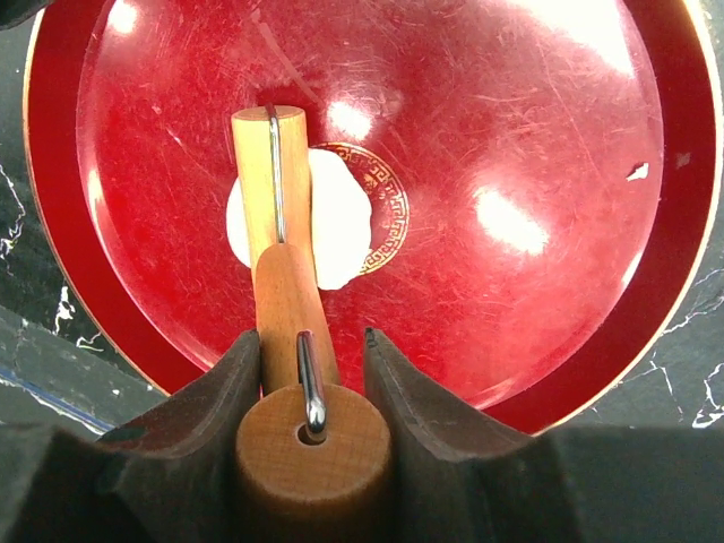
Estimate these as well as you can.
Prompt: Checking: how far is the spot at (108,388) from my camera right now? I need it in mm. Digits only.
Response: 333

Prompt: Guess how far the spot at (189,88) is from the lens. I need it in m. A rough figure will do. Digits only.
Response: 0.22

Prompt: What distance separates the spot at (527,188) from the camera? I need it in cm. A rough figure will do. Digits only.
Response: 22

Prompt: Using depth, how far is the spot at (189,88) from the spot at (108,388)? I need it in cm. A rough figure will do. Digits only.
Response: 22

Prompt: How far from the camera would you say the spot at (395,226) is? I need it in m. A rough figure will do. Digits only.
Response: 0.24

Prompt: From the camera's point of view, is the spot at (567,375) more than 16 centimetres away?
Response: yes

